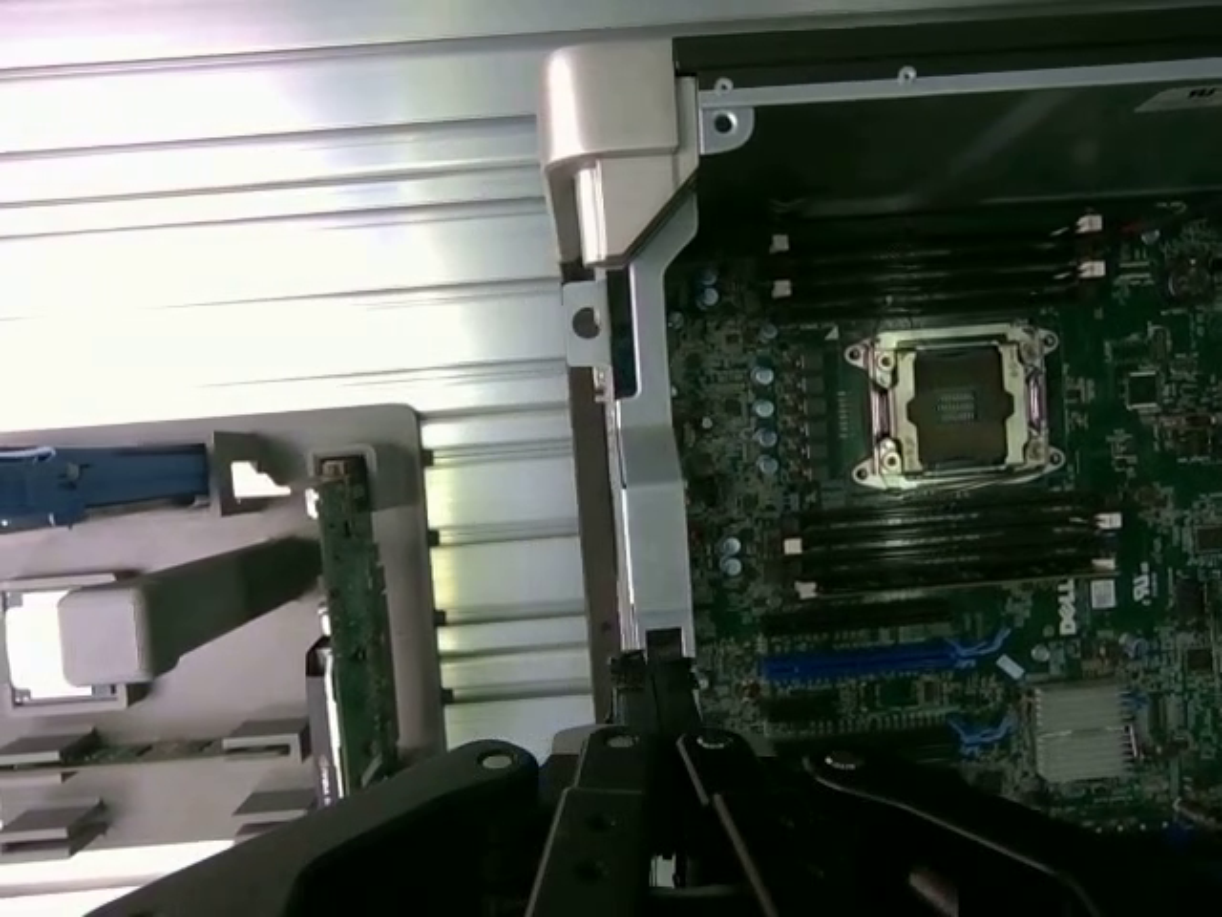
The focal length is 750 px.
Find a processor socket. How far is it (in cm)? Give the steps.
Pixel: (957, 392)
Endpoints: (869, 412), (1045, 400)
Apparent size = √((1045 - 869)² + (412 - 400)²) = 176 px
Actual size ≈ 8.4 cm
Depth = focal length · actual size / apparent size = 750 · 8.4 / 176 = 35.8 cm
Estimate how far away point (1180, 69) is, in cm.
20.6
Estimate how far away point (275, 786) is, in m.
0.366
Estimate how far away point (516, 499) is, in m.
0.370
